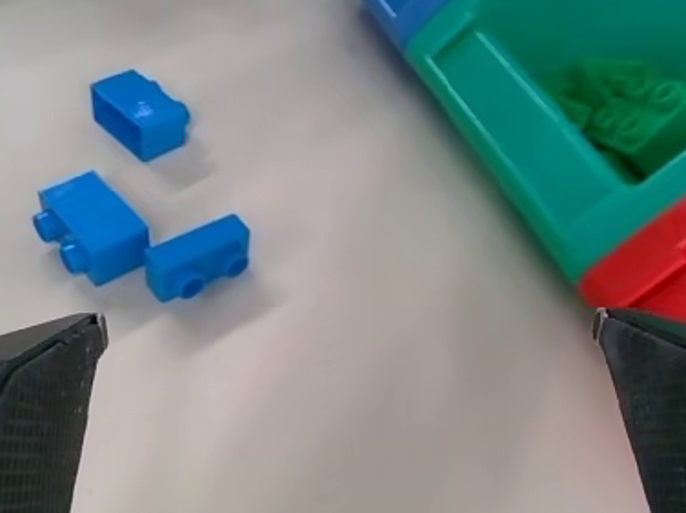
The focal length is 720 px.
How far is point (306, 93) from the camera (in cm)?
29.8
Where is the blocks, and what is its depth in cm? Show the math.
Pixel: (141, 115)
Opposite edges: (98, 80), (179, 146)
Apparent size = √((179 - 98)² + (146 - 80)²) = 104 px
Actual size ≈ 3.6 cm
Depth = focal length · actual size / apparent size = 720 · 3.6 / 104 = 24.9 cm
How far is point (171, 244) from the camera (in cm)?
21.4
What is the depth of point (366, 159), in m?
0.274
